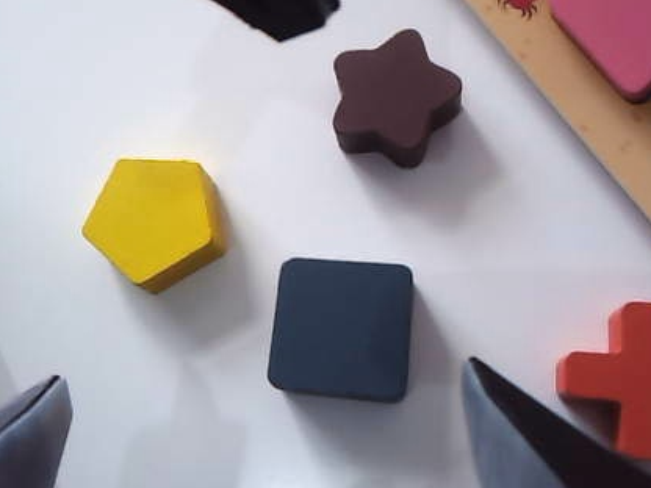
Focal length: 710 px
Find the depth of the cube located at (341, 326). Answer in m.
Measured from the camera, the cube located at (341, 326) is 0.169 m away.

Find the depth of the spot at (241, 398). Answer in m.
Measured from the camera, the spot at (241, 398) is 0.184 m away.

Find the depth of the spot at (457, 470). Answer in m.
Measured from the camera, the spot at (457, 470) is 0.174 m away.

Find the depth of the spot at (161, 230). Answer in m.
Measured from the camera, the spot at (161, 230) is 0.182 m away.

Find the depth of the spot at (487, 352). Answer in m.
Measured from the camera, the spot at (487, 352) is 0.178 m away.

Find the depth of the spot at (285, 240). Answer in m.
Measured from the camera, the spot at (285, 240) is 0.192 m away.

